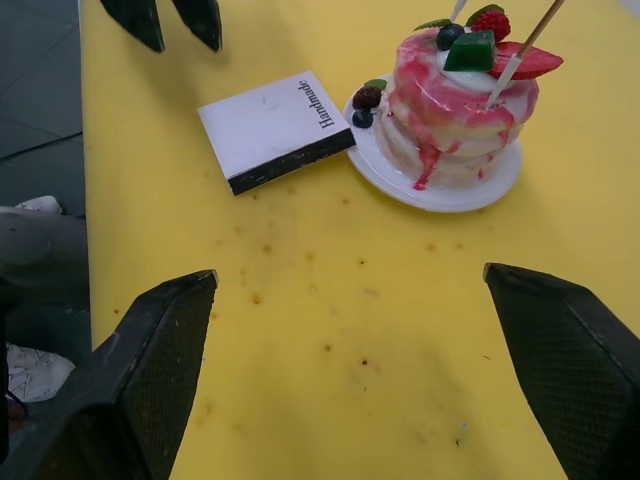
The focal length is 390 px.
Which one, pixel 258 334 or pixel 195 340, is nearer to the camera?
pixel 195 340

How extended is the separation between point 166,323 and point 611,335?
77 millimetres

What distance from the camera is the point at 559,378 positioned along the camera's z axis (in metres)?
0.073

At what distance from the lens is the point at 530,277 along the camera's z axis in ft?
0.282

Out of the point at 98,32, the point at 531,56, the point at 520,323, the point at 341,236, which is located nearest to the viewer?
the point at 520,323

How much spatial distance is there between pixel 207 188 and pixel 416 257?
13.3 centimetres

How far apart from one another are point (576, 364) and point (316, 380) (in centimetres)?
14.4

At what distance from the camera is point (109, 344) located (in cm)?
6.5

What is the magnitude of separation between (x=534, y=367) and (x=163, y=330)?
2.96 inches

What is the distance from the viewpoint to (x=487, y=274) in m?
0.104

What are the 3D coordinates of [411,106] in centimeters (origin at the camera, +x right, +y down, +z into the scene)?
(4.9, -7.3, 21.4)

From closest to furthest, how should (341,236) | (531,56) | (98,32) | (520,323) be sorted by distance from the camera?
(520,323)
(531,56)
(341,236)
(98,32)

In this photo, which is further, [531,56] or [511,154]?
[511,154]

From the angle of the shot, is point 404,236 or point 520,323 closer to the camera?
point 520,323

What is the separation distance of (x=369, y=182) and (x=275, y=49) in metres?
0.141

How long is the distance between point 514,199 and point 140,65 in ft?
0.926

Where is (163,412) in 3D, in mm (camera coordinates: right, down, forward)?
(-28, 31, 69)

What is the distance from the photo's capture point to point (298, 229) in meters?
0.233

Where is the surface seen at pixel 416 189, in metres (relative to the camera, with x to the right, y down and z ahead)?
(0.057, -0.030, 0.236)

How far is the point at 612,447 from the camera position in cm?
6.1

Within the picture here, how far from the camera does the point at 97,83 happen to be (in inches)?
10.78

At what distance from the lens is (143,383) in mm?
62

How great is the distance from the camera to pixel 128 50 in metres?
0.292
